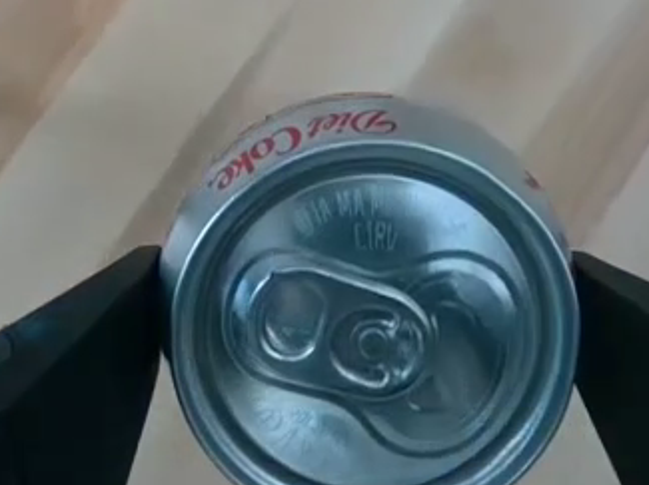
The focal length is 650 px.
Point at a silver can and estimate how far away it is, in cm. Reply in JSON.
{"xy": [370, 300], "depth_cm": 8.7}
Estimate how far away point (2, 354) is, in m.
0.068
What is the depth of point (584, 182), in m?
0.212
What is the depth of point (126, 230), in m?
0.209
